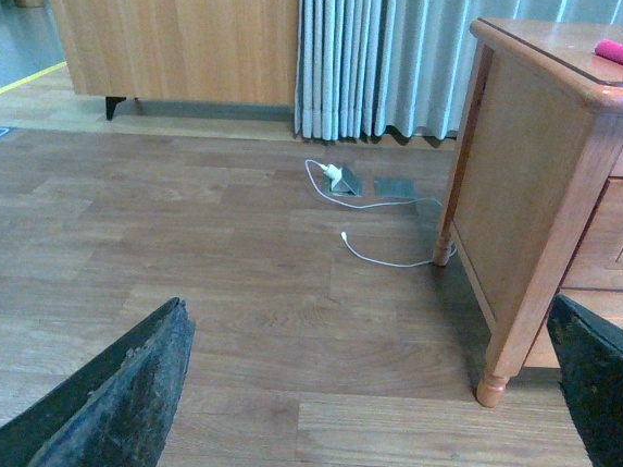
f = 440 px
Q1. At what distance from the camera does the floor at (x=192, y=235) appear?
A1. 1.084 m

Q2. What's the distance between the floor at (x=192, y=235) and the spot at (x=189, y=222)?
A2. 0.060 m

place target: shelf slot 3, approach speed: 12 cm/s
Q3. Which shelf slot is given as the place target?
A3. Slot 3

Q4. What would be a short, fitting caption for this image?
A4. Gripper's view of a room with cables on the floor

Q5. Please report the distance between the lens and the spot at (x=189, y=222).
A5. 1.129 m

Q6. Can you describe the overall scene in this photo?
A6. The photo looks across a room with a brownish wood-look floor, with dark gripper fingers at the lower corners. A wooden piece of furniture with rounded legs stands on the right, and light blue curtains hang in the background. White cables lie loosely on the floor.

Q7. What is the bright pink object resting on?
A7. The pink object is on top of the wooden furniture at the right.

